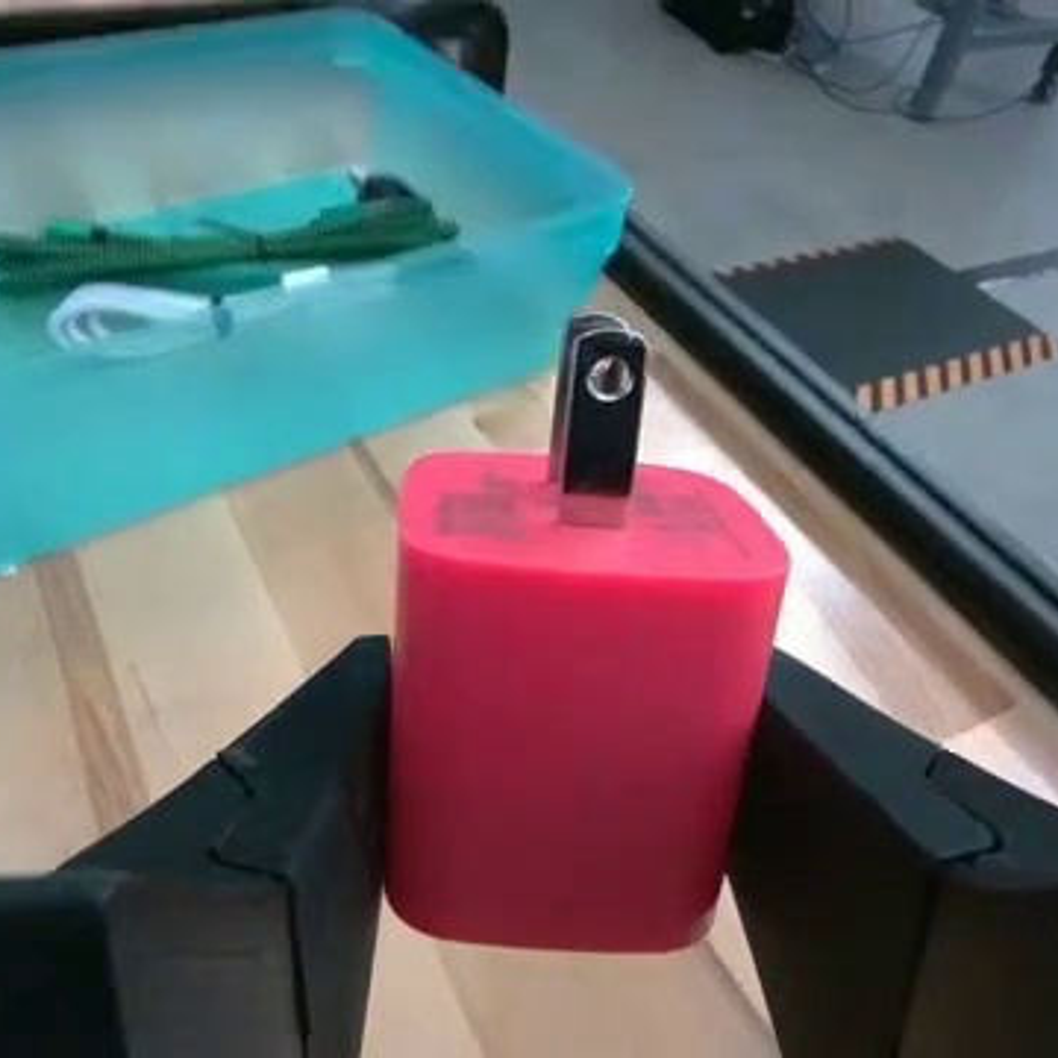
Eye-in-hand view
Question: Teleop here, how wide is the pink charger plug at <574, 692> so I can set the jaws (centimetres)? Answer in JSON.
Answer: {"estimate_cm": 3.4}

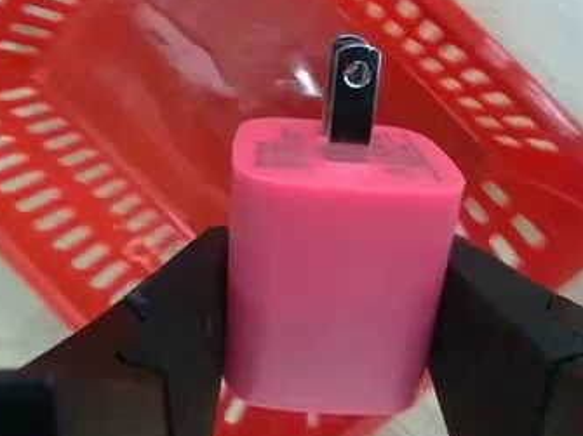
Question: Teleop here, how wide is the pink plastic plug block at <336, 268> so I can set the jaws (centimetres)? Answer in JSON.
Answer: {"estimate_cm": 3.4}

